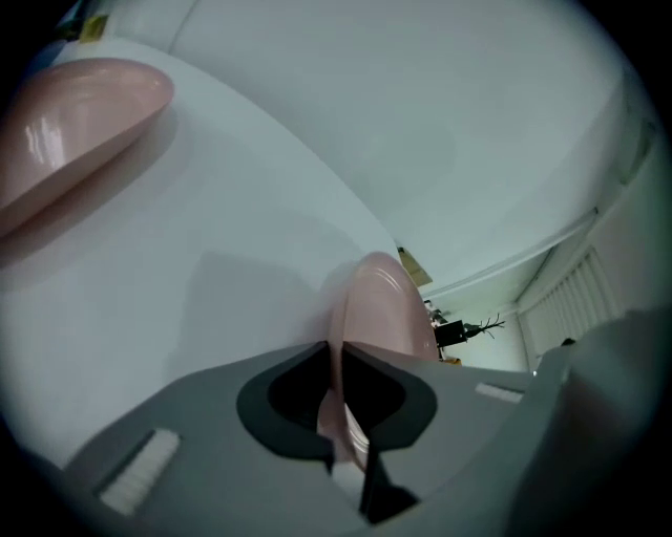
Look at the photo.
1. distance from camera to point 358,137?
36.1 centimetres
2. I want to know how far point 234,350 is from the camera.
8.4 centimetres
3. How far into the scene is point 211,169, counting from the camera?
11.4 centimetres
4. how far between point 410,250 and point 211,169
83.2 centimetres
